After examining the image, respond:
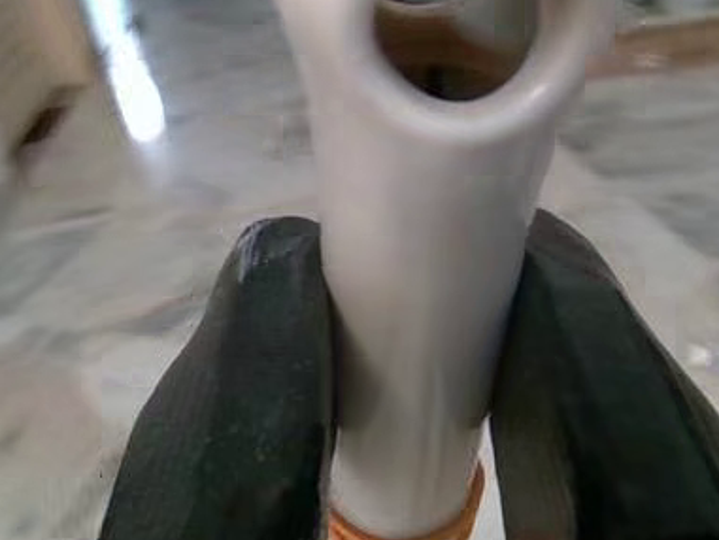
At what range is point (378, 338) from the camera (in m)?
0.08

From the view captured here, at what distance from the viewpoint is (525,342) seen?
75 mm

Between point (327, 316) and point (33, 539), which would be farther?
point (33, 539)

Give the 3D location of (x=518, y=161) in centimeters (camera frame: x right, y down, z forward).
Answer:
(1.3, -0.9, 6.5)

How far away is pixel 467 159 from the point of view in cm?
6.2

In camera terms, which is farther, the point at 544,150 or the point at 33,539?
the point at 33,539

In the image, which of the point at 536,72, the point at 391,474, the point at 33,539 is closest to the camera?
the point at 536,72

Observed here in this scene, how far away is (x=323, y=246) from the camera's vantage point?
3.10 inches

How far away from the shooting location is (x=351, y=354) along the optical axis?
83 mm

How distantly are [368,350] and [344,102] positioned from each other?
0.03 metres

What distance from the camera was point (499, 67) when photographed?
6.9 cm

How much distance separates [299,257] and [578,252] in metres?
0.03

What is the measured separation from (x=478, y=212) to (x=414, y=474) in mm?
41

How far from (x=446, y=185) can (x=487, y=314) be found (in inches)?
0.71

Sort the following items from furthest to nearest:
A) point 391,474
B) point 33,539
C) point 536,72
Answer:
point 33,539 → point 391,474 → point 536,72

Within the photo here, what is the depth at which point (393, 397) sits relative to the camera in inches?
3.33

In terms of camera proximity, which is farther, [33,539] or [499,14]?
[33,539]

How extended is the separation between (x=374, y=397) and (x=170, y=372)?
2.4 centimetres

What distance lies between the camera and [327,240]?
3.01 inches

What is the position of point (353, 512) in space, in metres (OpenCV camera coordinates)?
(-0.001, 0.031, 0.103)

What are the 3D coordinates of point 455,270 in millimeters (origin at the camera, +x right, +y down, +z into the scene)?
(9, 0, 71)

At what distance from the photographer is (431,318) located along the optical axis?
0.247 feet
